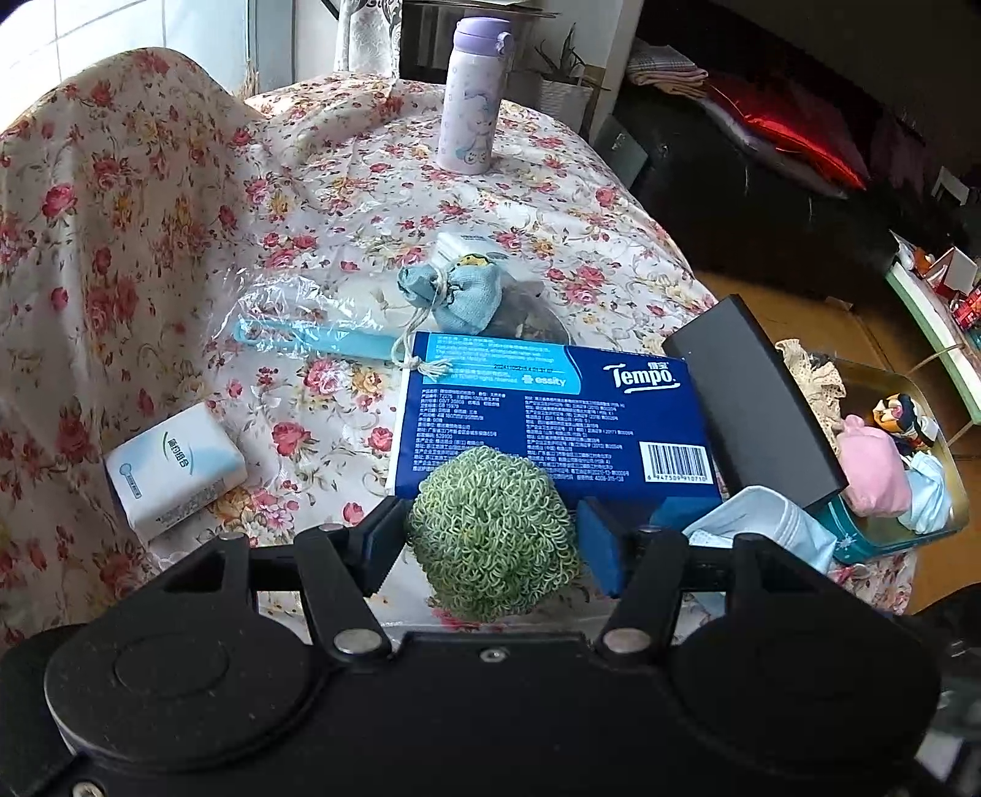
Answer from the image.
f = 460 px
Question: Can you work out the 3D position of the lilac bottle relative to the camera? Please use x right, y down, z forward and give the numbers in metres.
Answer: (-0.011, -0.346, 0.341)

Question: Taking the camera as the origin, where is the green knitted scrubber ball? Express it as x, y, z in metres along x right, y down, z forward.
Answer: (-0.001, 0.032, 0.120)

